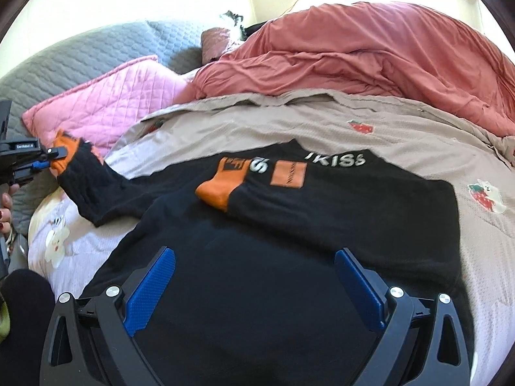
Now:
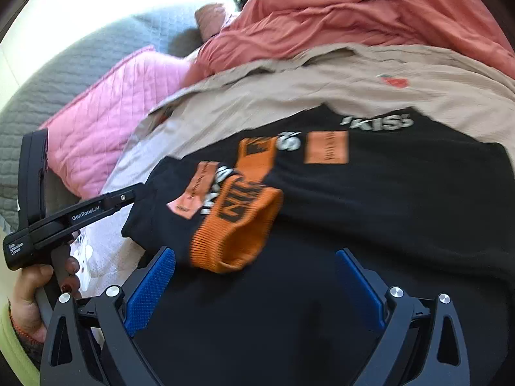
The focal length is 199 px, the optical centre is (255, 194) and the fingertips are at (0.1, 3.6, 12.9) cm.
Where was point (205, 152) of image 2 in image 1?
[188, 164]
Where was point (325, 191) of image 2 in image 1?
[281, 204]
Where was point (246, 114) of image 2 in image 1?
[228, 139]
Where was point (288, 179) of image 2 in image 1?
[254, 193]
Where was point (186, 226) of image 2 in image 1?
[166, 222]
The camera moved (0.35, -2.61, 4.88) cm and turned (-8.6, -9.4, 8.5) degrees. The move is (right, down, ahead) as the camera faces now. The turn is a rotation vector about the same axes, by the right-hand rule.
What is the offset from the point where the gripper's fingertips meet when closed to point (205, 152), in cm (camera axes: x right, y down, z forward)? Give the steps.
In image 1: (188, 164)
Lens distortion: too large to triangulate
Depth ≈ 29.2 cm
Right of the camera ≈ -7.5 cm
Down from the camera ≈ -6.3 cm
From the fingertips = (right, down, depth) - fingertips = (-7.5, -6.3, 29.2) - (0.1, 3.6, 12.9) = (-7.6, -9.9, 16.3) cm
Between the fingers? no
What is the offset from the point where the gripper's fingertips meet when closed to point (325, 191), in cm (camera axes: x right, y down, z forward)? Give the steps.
In image 1: (281, 204)
Lens distortion: small
Corrected for the turn = (281, 204) rotated by (8.6, 9.4, -8.5) degrees = (314, 167)
Disparity in y = 167 - 191 = -24 px
Pixels from centre = 167 - 194 = -27 px
Depth = (focal length · move down - pixels from centre · move ahead) / disparity = (199 · (-2.61) - (-27) · 4.88) / (-24) = (-519.39 - (-131.76)) / (-24) = -387.63 / (-24) = 16.2 cm
Right of the camera ≈ 5.9 cm
Down from the camera ≈ -0.2 cm
From the fingertips = (right, down, depth) - fingertips = (5.9, -0.2, 16.2) - (0.1, 3.6, 12.9) = (5.8, -3.8, 3.3) cm
Between the fingers? no
